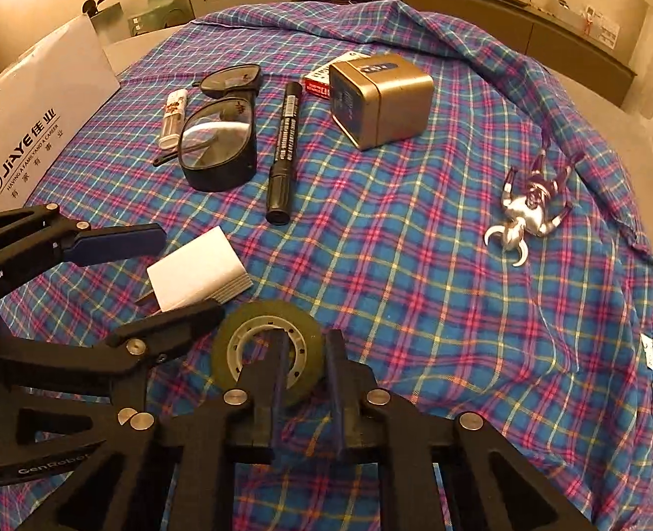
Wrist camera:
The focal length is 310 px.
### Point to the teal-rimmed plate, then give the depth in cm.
Not in the image

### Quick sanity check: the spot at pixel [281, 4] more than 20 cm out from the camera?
Yep

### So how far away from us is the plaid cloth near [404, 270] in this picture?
Around 14.2 cm

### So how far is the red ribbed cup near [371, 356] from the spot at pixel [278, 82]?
Not visible

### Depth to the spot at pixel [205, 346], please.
Around 12.7 cm

